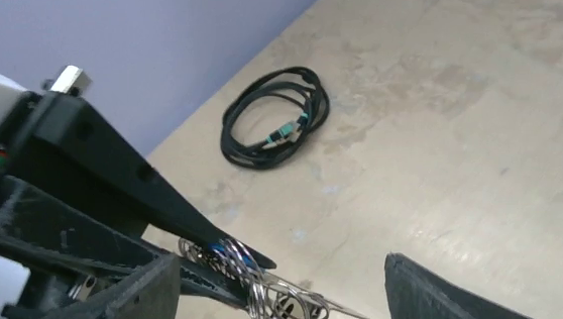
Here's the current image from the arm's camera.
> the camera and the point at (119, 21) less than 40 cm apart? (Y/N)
N
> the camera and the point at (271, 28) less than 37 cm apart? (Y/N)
N
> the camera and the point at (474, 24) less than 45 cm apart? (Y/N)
N
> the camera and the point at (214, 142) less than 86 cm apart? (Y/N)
Y
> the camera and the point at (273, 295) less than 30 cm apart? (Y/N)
Y
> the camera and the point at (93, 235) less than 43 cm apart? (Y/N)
Y
